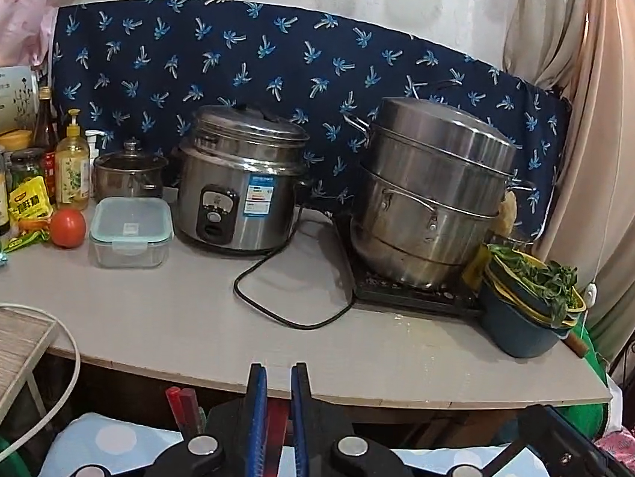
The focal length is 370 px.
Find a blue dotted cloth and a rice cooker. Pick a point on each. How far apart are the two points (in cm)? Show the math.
Blue dotted cloth: pixel (128, 442), depth ≈ 37.9 cm
Rice cooker: pixel (246, 170), depth ≈ 62.1 cm
Offset across the image ≈ 39.7 cm
Depth offset = 62.1 - 37.9 = 24.2 cm
Distance = sqrt(offset across the image^2 + depth offset^2) = sqrt(39.7^2 + 24.2^2) = 46.5 cm
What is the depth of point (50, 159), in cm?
67.1
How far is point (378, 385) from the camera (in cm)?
49.4
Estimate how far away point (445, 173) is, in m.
0.538
